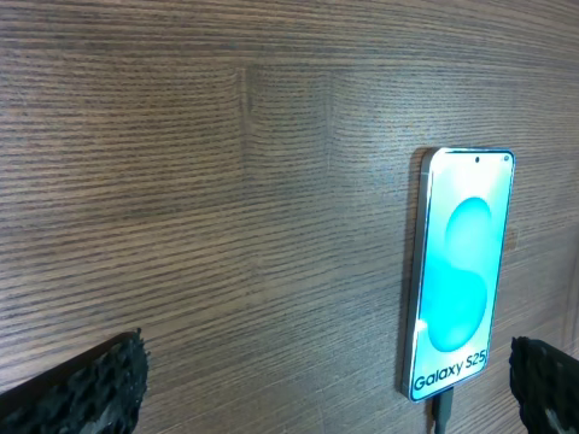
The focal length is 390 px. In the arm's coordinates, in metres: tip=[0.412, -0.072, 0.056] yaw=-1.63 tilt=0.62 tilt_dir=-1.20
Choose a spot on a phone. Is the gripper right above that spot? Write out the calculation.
Phone: pixel (465, 191)
Where the gripper would land: (234, 272)
Error right in the image ≈ 0.123 m
Error up in the image ≈ 0.024 m
Image right, in the arm's axes = (cos(yaw), sin(yaw)) = (cos(-1.63), sin(-1.63)) = (-0.059, -0.998)
Image up, in the arm's axes = (-sin(yaw), cos(yaw)) = (0.998, -0.059)
Move = error right · image right + error up · image up = 0.123 · (-0.059, -0.998) + 0.024 · (0.998, -0.059) = (0.017, -0.124) m
New position = tip + move = (0.412, -0.072) + (0.017, -0.124) = (0.429, -0.196) m
Length of the move = √(0.017² + (-0.124)²) = 0.125 m
Lined up (within 0.02 m)? 0.125 ≥ 0.02, so no
